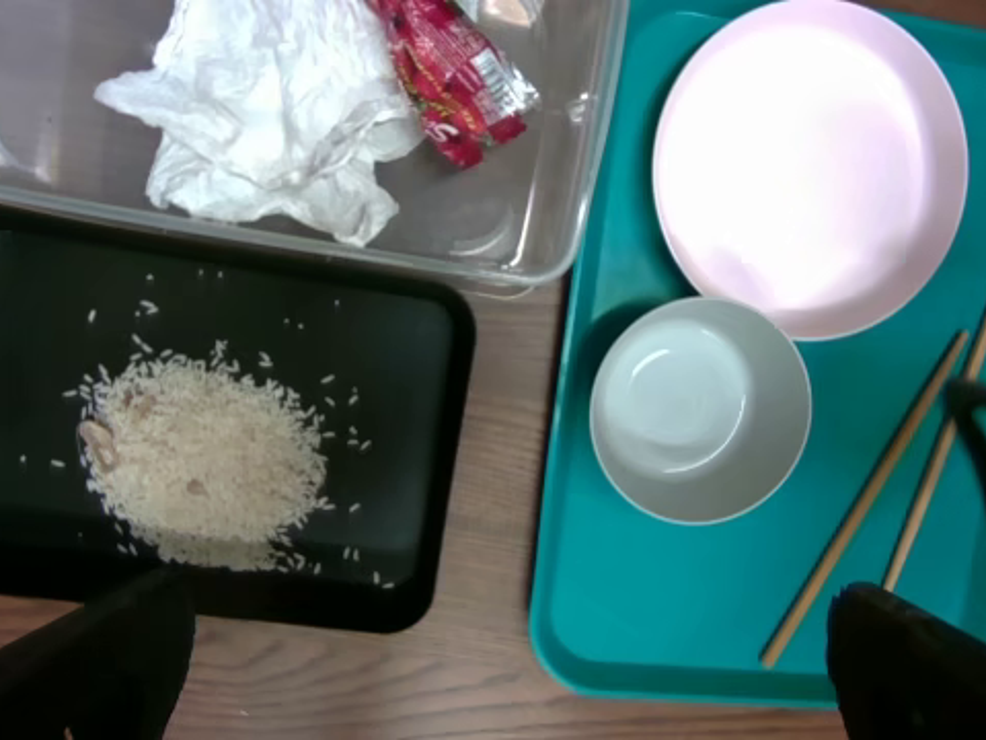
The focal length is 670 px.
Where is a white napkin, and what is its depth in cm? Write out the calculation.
Pixel: (272, 95)
Edges: (116, 79), (422, 134)
Span in the image = √((422 - 116)² + (134 - 79)²) = 311 px
Physical span ≈ 15.4 cm
Distance from the camera = focal length × physical span / span in the image = 670 × 15.4 / 311 = 33.2 cm
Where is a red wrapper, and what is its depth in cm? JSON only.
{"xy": [473, 93], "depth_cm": 34.0}
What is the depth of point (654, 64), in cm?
37.7
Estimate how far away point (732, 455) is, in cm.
38.2
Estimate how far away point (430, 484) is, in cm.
38.5
